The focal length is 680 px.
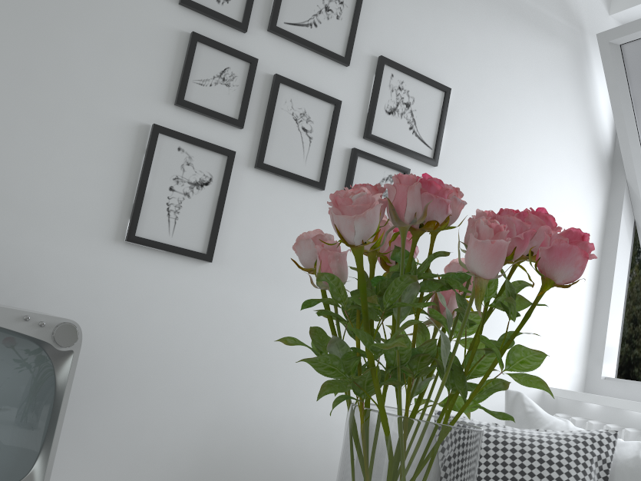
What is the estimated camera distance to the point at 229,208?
6.01 feet

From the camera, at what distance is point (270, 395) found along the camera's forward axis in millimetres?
1869

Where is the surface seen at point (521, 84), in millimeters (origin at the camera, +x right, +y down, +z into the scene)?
(712, -554, 2446)

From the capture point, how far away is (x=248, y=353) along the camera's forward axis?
6.03 ft

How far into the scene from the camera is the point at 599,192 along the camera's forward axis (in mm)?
2648

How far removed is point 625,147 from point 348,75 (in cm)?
120

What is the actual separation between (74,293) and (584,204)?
1.89 meters

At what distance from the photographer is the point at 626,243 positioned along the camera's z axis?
2614 mm

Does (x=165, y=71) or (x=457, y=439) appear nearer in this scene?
(x=457, y=439)

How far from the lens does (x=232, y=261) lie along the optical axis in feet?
6.00

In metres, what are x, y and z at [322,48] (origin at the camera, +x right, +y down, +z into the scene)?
(0.00, -0.56, 1.99)

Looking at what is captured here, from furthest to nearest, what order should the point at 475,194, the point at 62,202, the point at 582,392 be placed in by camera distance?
1. the point at 582,392
2. the point at 475,194
3. the point at 62,202

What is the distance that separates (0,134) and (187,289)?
1.89 ft

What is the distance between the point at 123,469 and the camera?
1.65 m

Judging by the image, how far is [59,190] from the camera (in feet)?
5.26

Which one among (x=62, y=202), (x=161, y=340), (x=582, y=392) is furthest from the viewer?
(x=582, y=392)

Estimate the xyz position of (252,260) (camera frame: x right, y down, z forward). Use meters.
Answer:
(-0.19, 0.05, 1.86)

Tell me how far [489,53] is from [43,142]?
152 centimetres

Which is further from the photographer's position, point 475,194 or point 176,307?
point 475,194

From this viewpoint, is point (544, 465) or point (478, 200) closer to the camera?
point (544, 465)

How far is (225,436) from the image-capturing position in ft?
5.88

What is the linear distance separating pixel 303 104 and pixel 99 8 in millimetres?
598

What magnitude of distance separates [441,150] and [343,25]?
0.51 metres
